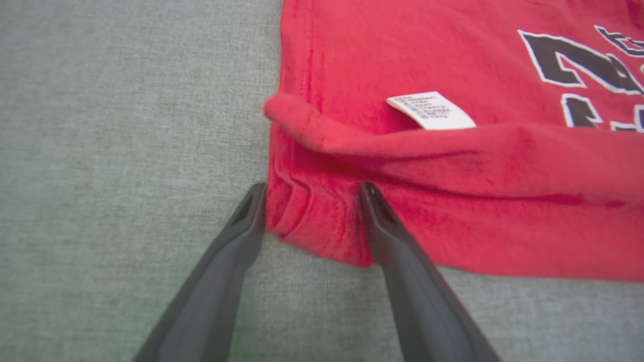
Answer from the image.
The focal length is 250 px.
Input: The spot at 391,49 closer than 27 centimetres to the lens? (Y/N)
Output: Y
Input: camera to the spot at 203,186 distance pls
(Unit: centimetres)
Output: 9.2 centimetres
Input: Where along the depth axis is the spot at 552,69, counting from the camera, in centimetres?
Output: 13.3 centimetres
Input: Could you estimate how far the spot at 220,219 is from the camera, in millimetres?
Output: 89 millimetres
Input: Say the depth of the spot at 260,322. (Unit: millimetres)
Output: 80 millimetres
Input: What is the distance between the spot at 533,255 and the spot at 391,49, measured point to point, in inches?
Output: 4.5 inches
